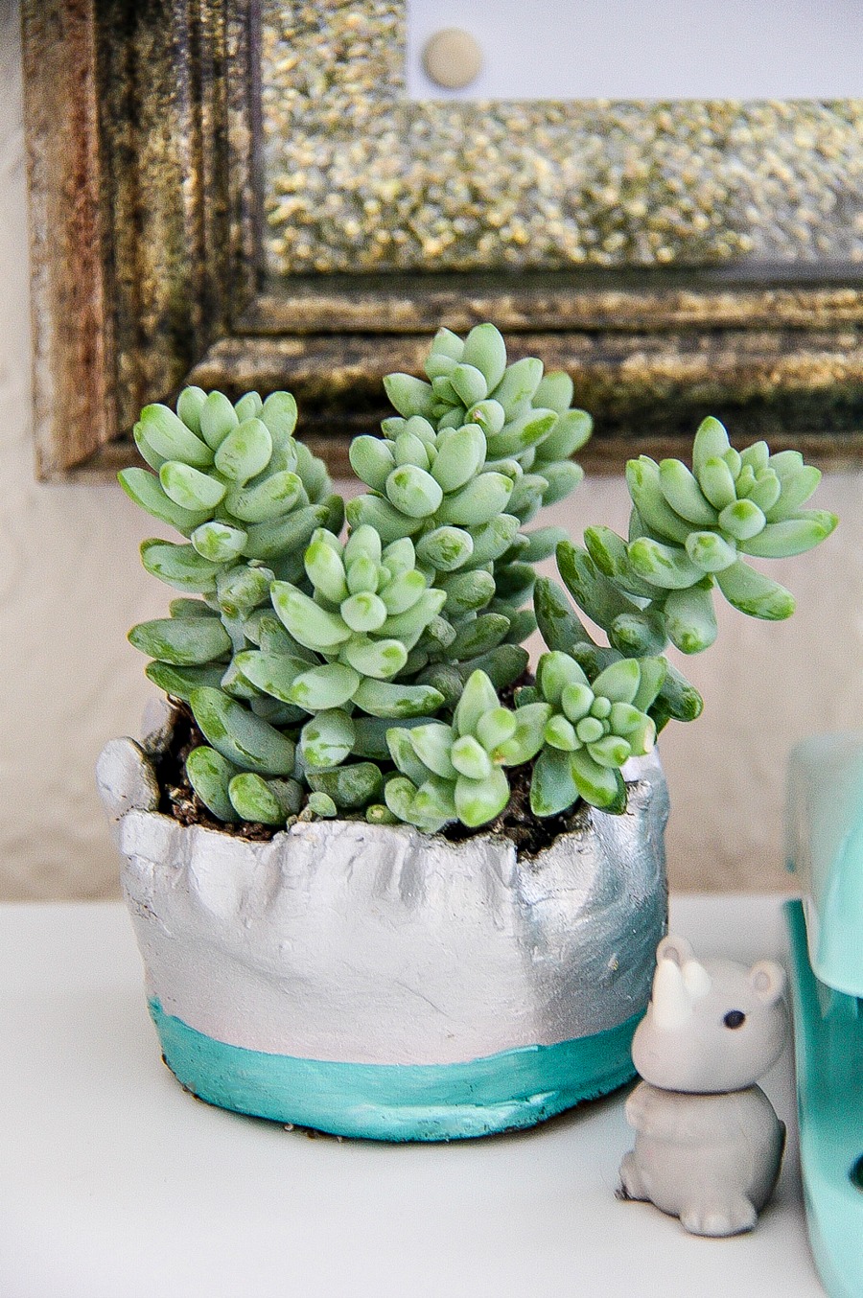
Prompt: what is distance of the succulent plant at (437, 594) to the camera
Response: 10.1 in

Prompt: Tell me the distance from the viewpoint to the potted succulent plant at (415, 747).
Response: 9.9 in

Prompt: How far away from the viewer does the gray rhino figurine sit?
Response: 10.1 in

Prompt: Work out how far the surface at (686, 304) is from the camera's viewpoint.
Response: 14.5 in

